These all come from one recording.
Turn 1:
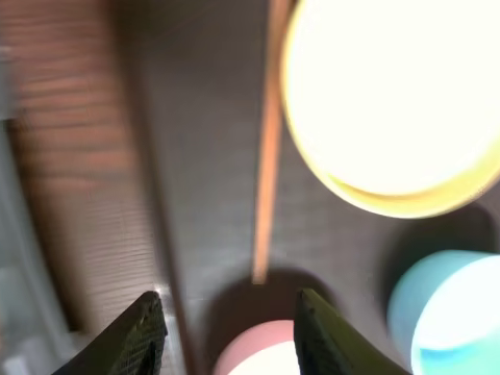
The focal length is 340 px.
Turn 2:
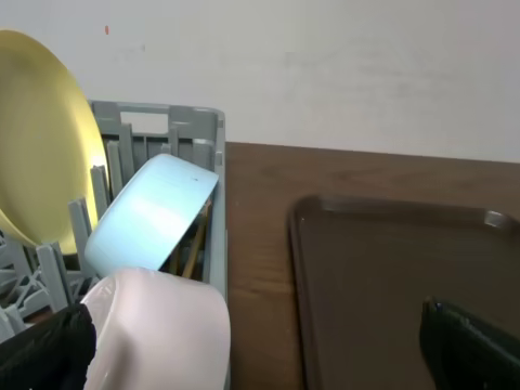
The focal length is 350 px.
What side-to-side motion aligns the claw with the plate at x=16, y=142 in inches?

left by 7.5 inches

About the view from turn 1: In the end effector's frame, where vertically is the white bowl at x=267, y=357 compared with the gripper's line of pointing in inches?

down by 4.6 inches

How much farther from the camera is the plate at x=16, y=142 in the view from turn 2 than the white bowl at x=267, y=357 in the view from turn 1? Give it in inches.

2.8 inches

